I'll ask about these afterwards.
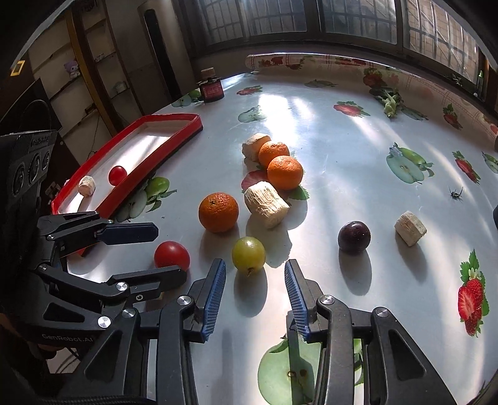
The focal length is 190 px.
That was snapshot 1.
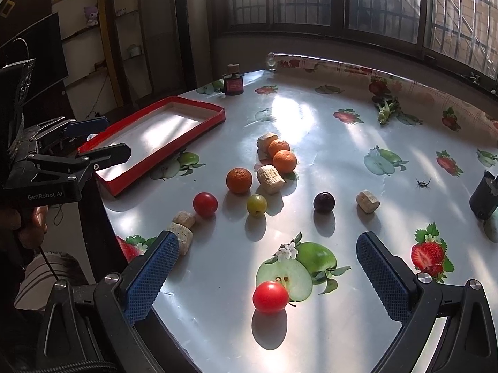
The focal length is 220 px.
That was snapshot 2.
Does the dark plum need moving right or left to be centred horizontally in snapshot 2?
Left
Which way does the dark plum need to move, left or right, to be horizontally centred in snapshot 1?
Left
